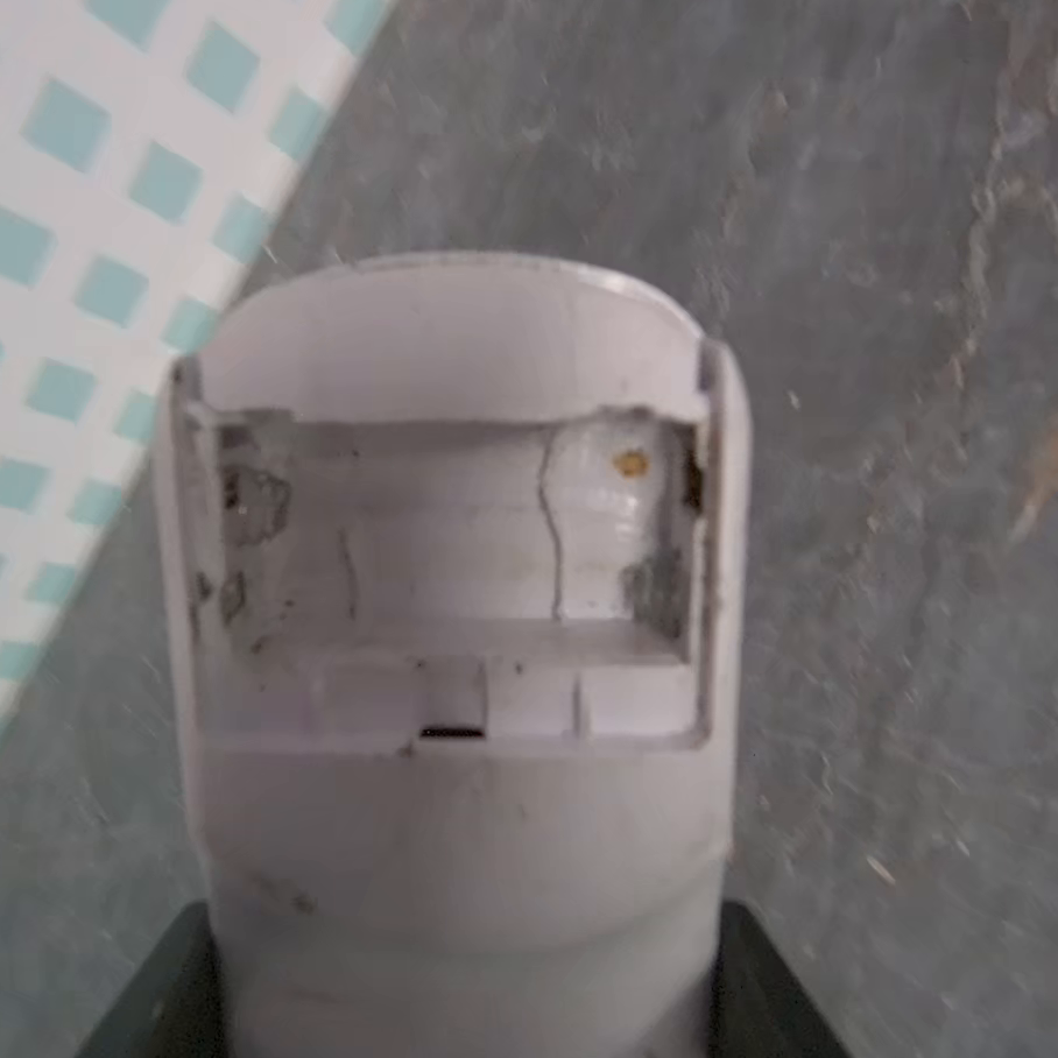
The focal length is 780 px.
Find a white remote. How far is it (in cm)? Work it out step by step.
Location: (455, 826)
Endpoints: (180, 742), (735, 742)
Span in the image = 735 - 180 = 555 px
Actual span ≈ 5.6 cm
Distance from the camera = focal length * actual span / span in the image = 780 * 5.6 / 555 = 7.9 cm
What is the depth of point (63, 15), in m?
0.34
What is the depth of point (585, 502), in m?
0.08
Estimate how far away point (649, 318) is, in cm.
7.2
